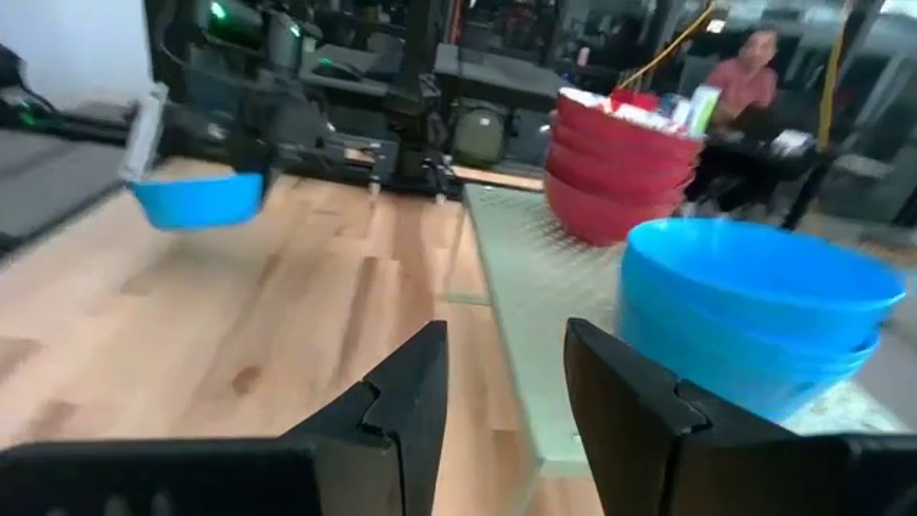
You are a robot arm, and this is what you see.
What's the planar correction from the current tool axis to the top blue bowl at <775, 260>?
0.164 meters to the right, then 0.036 meters down
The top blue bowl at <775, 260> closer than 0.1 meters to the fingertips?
no
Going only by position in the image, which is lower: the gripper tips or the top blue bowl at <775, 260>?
the gripper tips
